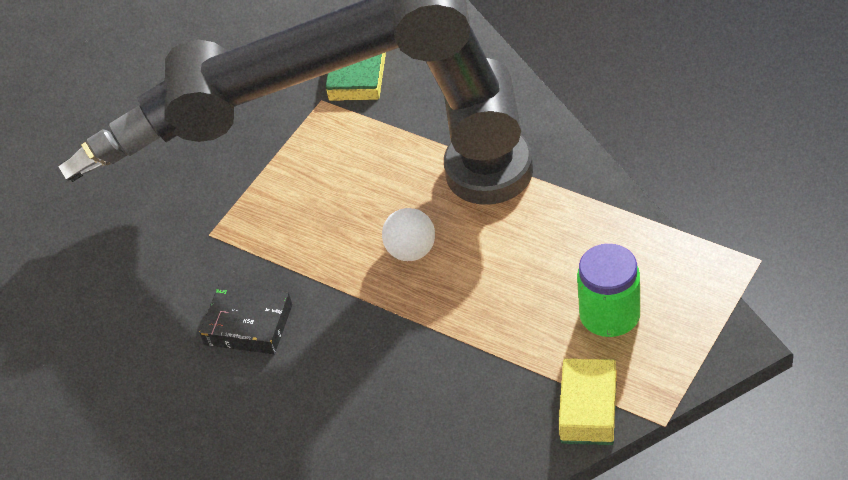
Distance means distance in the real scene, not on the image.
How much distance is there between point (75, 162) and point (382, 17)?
444 mm

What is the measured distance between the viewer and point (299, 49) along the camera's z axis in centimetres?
191.7

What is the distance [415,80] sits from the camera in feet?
7.313

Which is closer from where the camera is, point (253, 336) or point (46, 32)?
point (253, 336)

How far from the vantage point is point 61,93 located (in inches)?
90.32

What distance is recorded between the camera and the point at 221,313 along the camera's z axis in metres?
1.970

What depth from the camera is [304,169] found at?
2.144m

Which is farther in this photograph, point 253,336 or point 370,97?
point 370,97

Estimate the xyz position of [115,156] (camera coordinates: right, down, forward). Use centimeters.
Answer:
(-39.1, -10.6, 203.2)

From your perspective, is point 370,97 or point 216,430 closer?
point 216,430

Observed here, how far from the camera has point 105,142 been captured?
1.975 m

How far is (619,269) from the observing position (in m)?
1.853

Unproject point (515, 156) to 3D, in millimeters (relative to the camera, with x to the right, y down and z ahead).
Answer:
(118, -108, 2068)

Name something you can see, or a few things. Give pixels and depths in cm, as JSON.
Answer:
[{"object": "ball", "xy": [408, 234], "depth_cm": 197.3}, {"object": "jar", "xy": [609, 290], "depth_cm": 184.1}]

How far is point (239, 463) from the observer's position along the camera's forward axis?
6.103 feet

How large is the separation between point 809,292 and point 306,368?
1.194m

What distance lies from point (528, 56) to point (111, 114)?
1.213m

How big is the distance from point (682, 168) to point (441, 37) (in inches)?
49.90
